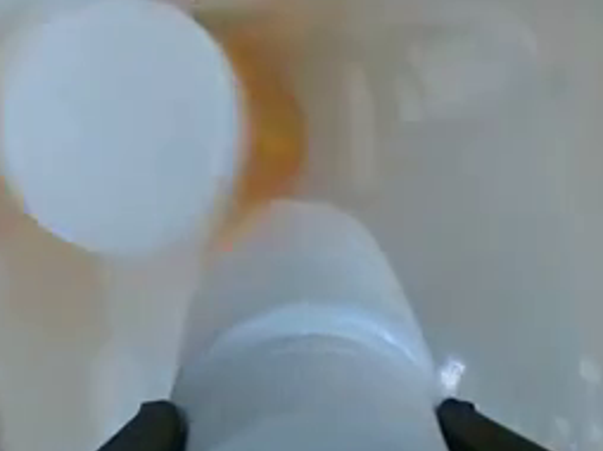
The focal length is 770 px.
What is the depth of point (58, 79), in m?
0.134
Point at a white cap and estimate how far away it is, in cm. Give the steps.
Pixel: (115, 98)
Opposite edges: (68, 4), (165, 246)
Size in the image = sqrt((165 - 68)^2 + (246 - 4)^2) = 261 px
Actual size: about 4.4 cm
Depth = focal length * actual size / size in the image = 770 * 4.4 / 261 = 13.0 cm
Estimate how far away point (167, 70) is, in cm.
13.0
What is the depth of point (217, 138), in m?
0.131
